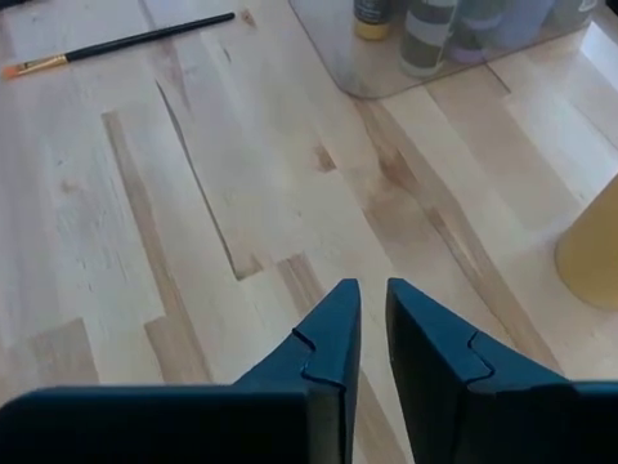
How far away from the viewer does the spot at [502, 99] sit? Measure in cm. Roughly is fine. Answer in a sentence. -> The spot at [502, 99] sits about 29 centimetres away.
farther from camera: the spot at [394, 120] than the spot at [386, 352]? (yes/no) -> Yes.
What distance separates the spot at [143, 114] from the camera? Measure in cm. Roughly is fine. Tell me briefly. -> Around 30 centimetres.
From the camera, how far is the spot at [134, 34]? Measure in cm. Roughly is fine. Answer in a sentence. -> It's roughly 33 centimetres from the lens.
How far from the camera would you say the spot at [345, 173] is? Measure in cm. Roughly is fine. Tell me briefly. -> Estimated at 28 centimetres.
